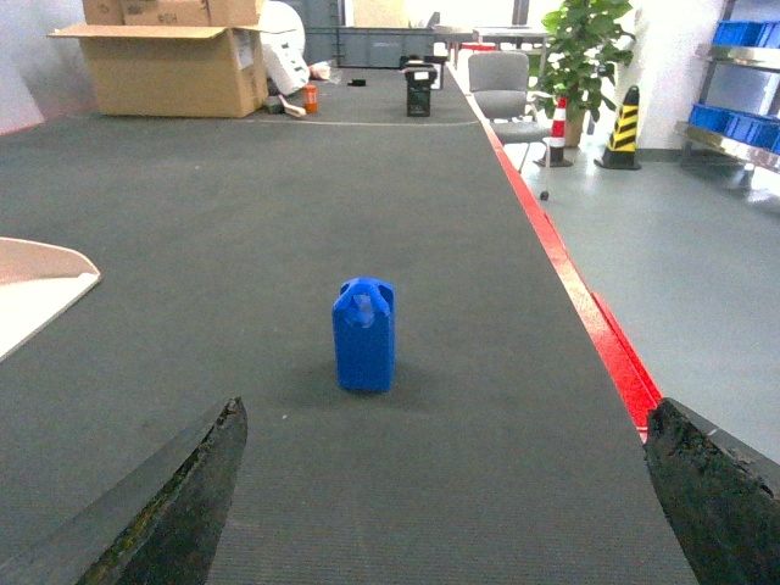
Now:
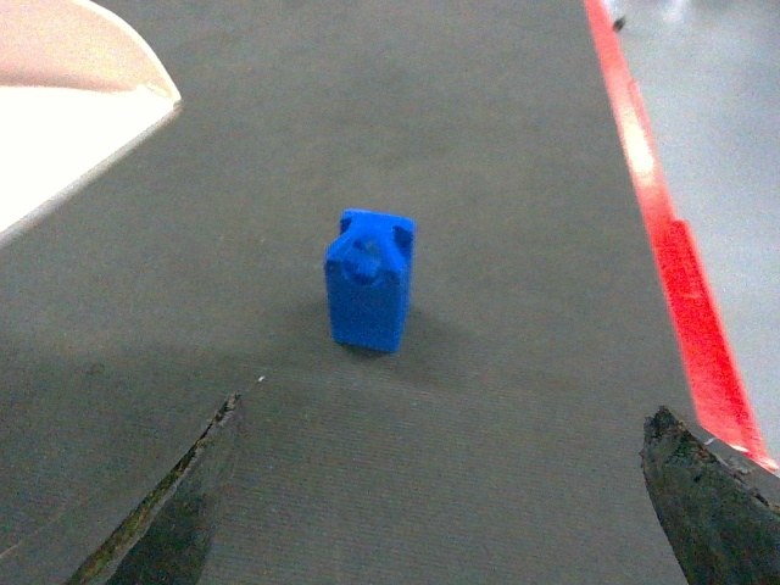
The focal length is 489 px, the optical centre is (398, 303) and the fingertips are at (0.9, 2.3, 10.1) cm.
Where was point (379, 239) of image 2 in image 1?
[370, 290]
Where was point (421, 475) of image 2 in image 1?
[419, 468]
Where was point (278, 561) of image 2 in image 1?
[311, 537]
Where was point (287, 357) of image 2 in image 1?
[303, 402]
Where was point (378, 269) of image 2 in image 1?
[371, 317]
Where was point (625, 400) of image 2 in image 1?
[573, 407]
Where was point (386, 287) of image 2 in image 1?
[379, 326]
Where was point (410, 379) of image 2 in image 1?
[402, 407]
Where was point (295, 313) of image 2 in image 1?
[307, 373]
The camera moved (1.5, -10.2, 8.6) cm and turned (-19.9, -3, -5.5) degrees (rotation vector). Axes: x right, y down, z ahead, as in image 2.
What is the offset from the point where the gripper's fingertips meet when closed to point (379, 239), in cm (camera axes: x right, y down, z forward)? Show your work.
Same point in image 1: (370, 290)
Lens distortion: small
Corrected for the turn = (370, 290) rotated by (19.9, 3, 5.5) degrees = (405, 110)
Parallax in y = 110 − 239 = -129 px
Pixels from centre = 110 − 303 = -193 px
Depth = (focal length × move down − pixels from centre × move ahead) / parallax = (489 × (-10.2) − (-193) × 8.6) / (-129) = (-4987.8 − (-1659.8)) / (-129) = -3328 / (-129) = 25.8 cm
Right of the camera = (x − centre x) × depth / focal length = (379 − 398) × 25.8 / 489 = -1.0 cm
Down from the camera = (y − centre y) × depth / focal length = (239 − 303) × 25.8 / 489 = -3.4 cm
Offset = (right, down, depth) − fingertips = (-1.0, -3.4, 25.8) − (0.9, 2.3, 10.1) = (-1.9, -5.7, 15.7) cm
Between the fingers? no
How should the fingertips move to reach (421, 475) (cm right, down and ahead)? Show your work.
Same point in image 1: (419, 468)
Lens distortion: small
Corrected for the turn = (419, 468) rotated by (19.9, 3, 5.5) degrees = (436, 295)
Parallax in y = 295 − 475 = -180 px
Pixels from centre = 295 − 303 = -8 px
Depth = (focal length × move down − pixels from centre × move ahead) / parallax = (489 × (-10.2) − (-8) × 8.6) / (-180) = (-4987.8 − (-68.8)) / (-180) = -4919 / (-180) = 27.3 cm
Right of the camera = (x − centre x) × depth / focal length = (421 − 398) × 27.3 / 489 = 1.3 cm
Down from the camera = (y − centre y) × depth / focal length = (475 − 303) × 27.3 / 489 = 9.6 cm
Offset = (right, down, depth) − fingertips = (1.3, 9.6, 27.3) − (0.9, 2.3, 10.1) = (0.4, 7.3, 17.2) cm
Between the fingers? no
